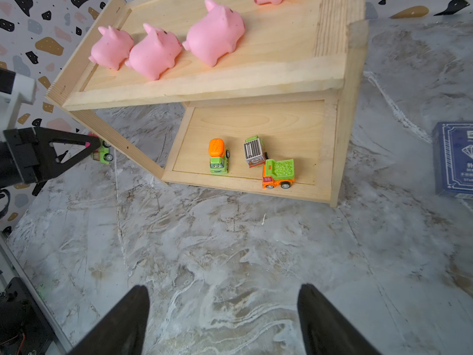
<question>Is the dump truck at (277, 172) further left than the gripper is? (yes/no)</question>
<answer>No</answer>
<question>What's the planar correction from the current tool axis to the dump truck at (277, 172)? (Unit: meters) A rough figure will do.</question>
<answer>0.07 right, then 0.04 down</answer>
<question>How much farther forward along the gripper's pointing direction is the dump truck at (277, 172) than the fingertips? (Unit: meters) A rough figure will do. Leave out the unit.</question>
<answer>0.20</answer>
